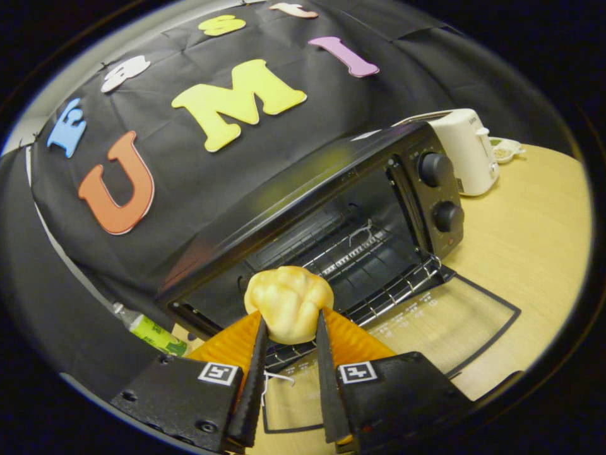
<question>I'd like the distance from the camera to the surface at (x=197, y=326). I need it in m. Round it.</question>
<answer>around 0.17 m</answer>
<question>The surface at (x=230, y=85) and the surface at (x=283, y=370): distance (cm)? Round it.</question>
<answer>around 79 cm</answer>
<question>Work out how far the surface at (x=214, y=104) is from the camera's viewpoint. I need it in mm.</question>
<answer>around 452 mm</answer>
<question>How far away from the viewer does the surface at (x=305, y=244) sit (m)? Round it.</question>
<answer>around 0.39 m</answer>
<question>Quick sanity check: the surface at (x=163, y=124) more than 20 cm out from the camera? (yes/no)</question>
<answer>yes</answer>
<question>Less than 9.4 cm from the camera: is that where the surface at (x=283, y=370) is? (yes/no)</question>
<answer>no</answer>
